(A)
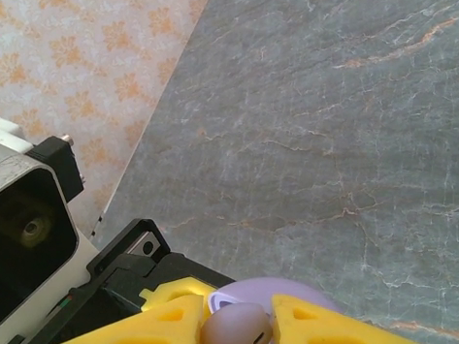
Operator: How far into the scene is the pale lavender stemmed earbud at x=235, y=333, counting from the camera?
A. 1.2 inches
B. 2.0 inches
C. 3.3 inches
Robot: C
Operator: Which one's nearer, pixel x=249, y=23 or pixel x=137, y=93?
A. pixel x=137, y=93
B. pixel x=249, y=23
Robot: B
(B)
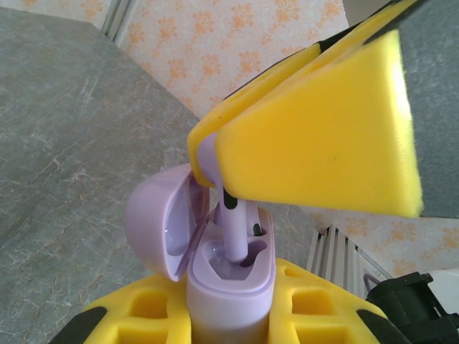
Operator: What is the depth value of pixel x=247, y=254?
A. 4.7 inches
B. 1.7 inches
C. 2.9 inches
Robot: C
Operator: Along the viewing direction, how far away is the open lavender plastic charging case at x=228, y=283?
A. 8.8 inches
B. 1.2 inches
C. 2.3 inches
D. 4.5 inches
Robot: C
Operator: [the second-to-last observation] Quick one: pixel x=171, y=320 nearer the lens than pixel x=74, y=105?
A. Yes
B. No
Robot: A
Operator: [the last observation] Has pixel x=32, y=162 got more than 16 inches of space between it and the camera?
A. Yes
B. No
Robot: B
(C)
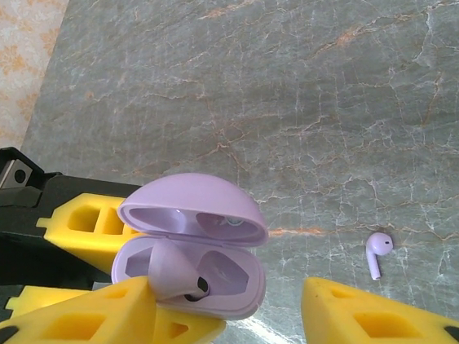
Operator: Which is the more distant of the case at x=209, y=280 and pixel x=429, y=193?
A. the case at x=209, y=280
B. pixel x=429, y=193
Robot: B
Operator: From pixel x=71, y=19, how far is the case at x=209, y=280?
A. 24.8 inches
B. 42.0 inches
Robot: A
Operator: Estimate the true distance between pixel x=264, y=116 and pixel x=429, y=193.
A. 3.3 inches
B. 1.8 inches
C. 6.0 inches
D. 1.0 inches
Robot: C
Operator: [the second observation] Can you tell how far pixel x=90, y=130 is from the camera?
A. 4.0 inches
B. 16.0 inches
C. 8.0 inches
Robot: B
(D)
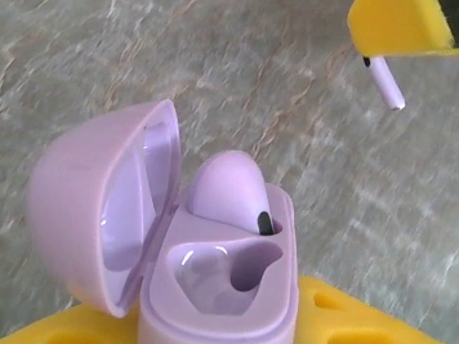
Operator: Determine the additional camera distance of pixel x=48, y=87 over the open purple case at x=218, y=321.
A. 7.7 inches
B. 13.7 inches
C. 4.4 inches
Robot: C
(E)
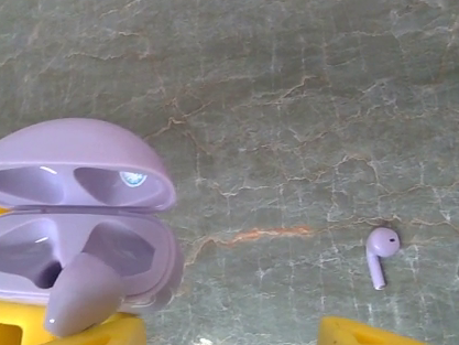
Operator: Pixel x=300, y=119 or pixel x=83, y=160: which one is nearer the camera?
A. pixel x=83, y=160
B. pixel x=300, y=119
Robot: A
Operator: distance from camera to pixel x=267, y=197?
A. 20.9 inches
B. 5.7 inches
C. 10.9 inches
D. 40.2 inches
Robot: C
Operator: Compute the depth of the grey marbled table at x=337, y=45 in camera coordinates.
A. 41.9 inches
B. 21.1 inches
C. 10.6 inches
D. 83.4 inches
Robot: C
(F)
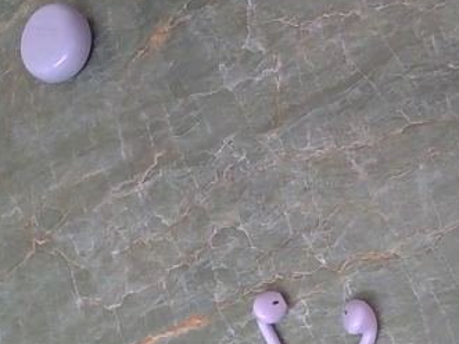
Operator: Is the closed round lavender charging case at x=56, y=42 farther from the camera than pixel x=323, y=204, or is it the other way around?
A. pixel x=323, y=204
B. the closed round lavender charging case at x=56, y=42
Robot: B
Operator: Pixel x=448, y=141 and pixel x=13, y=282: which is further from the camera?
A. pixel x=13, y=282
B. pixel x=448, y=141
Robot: A
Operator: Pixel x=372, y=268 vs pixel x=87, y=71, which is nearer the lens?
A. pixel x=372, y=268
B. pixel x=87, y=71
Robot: A
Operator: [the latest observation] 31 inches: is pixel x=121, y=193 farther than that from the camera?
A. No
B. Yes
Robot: A
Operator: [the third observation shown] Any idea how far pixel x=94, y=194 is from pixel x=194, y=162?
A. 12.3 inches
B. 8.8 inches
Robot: B
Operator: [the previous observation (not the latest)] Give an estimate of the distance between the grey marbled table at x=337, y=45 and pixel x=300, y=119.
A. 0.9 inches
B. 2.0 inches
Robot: B
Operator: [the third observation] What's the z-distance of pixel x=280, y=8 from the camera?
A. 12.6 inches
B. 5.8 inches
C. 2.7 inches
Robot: A
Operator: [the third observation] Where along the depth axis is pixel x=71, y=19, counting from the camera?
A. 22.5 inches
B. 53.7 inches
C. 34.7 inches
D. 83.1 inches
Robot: A
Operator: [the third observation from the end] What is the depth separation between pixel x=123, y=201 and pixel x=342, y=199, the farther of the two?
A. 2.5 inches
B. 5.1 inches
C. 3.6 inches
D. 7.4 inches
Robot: B
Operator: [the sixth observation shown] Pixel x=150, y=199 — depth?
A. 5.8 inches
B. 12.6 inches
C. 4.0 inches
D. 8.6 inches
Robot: B
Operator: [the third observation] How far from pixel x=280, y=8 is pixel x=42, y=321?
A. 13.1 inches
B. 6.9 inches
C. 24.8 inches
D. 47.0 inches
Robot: A
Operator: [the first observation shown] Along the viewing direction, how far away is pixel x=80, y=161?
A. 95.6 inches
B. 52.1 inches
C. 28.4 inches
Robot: C
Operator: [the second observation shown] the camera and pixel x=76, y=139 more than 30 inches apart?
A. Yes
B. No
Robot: B
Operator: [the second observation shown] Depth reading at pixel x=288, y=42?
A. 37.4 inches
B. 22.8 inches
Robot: B
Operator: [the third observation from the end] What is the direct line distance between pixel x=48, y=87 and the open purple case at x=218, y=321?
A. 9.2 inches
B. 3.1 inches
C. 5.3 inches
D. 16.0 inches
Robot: C
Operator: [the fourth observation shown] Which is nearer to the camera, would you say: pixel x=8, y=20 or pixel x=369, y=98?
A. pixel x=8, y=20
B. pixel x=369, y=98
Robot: A
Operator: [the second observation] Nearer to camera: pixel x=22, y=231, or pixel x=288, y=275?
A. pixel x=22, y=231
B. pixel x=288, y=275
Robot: B
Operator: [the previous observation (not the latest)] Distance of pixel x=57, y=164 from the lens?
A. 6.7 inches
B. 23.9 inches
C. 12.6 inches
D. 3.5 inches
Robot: D
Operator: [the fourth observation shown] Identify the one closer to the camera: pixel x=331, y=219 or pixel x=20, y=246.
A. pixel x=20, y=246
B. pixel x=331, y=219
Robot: A
